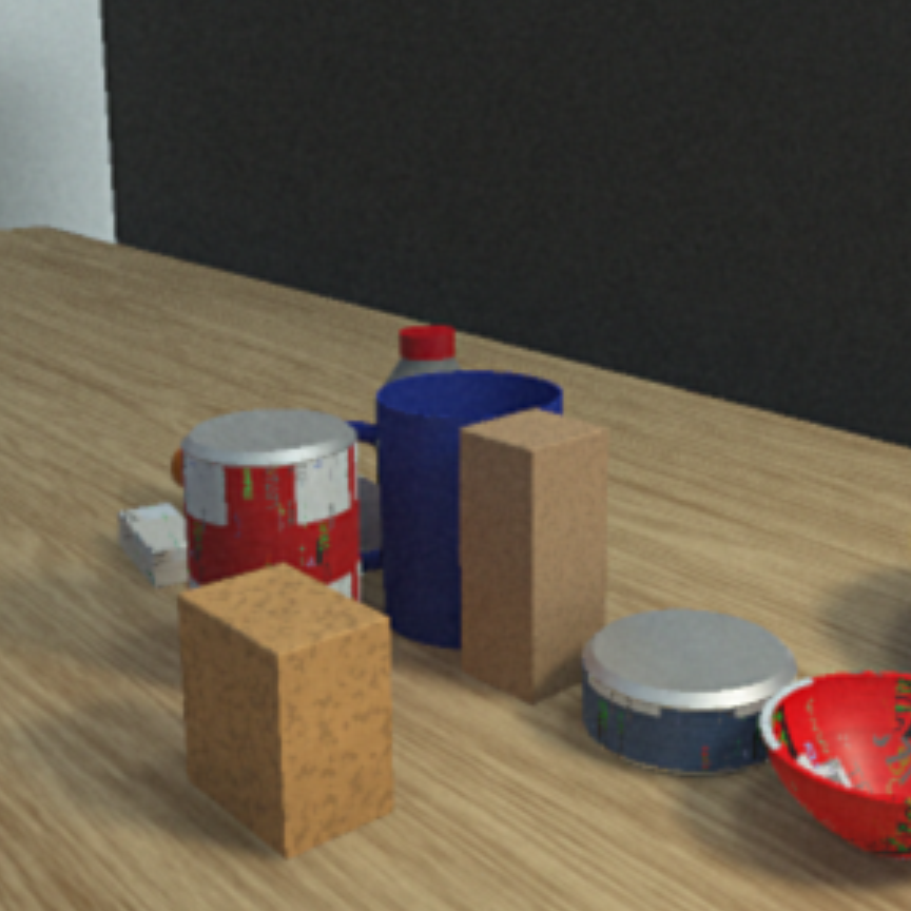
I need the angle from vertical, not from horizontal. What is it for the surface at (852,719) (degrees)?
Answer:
33°
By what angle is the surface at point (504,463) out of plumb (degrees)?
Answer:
1°
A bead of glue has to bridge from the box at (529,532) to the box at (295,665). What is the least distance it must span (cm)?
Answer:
8.9 centimetres
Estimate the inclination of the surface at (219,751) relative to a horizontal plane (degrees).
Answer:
90°
